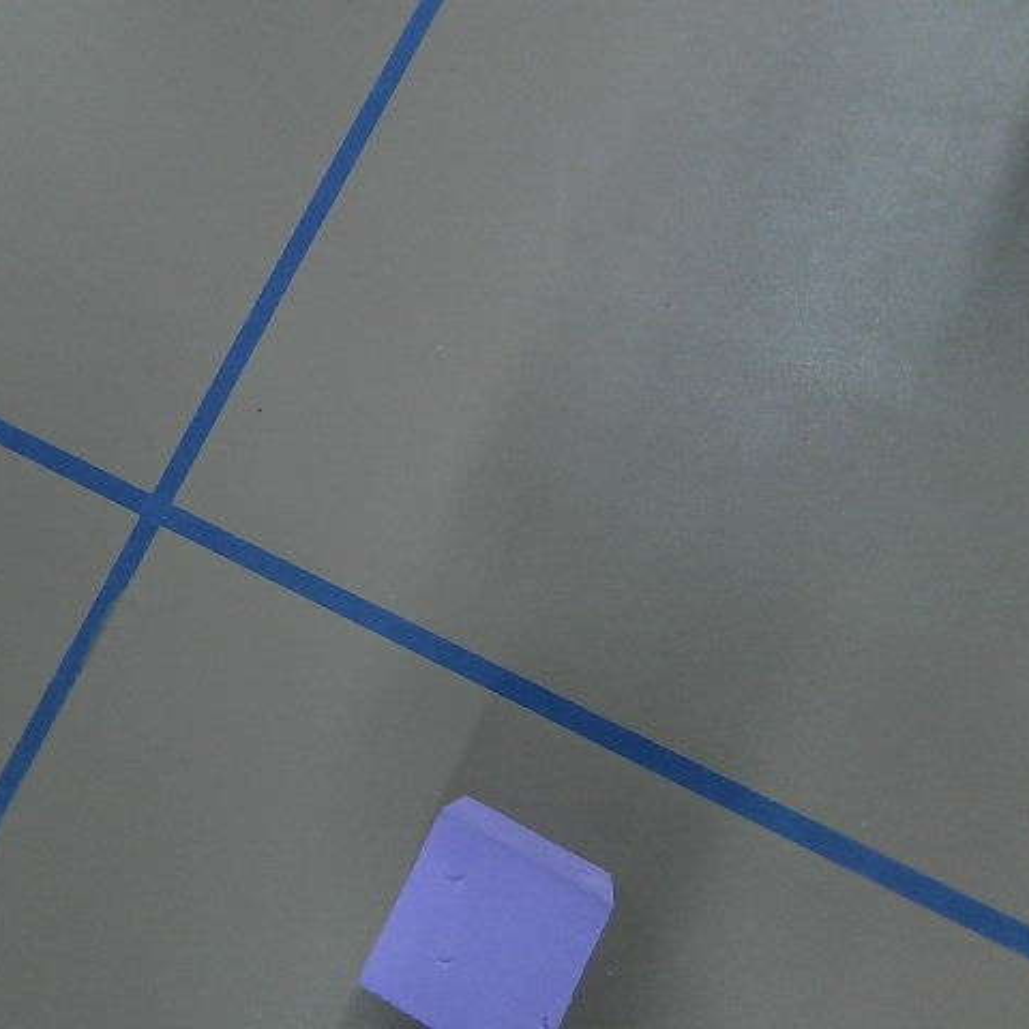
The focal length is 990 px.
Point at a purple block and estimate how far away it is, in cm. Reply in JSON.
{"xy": [487, 922], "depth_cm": 31.2}
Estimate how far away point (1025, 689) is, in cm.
35.7
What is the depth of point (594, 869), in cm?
35.3
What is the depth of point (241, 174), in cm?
45.0
